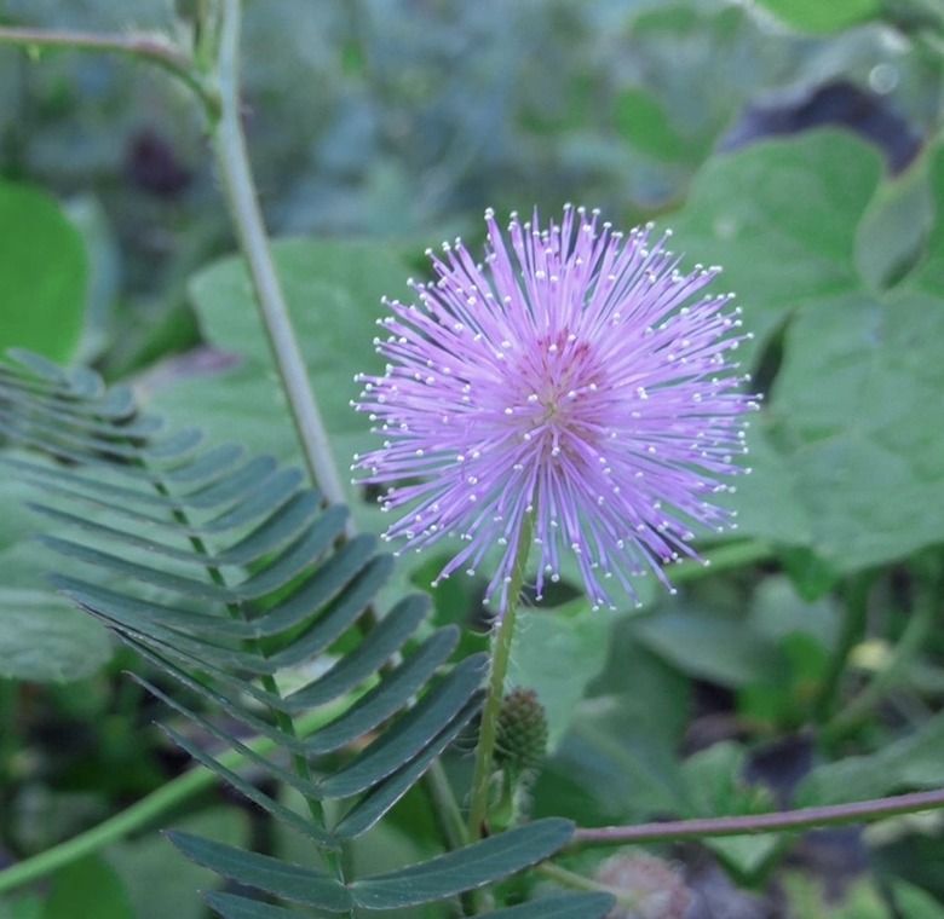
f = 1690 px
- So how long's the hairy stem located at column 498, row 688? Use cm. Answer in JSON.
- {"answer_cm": 1.7}
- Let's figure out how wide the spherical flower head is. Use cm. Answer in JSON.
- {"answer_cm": 2.1}
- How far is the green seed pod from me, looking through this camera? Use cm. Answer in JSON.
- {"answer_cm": 8.8}
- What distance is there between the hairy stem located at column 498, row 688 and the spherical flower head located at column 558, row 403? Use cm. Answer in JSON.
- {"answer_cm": 1.5}
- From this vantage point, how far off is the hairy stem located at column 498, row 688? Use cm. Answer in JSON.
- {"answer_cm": 8.6}
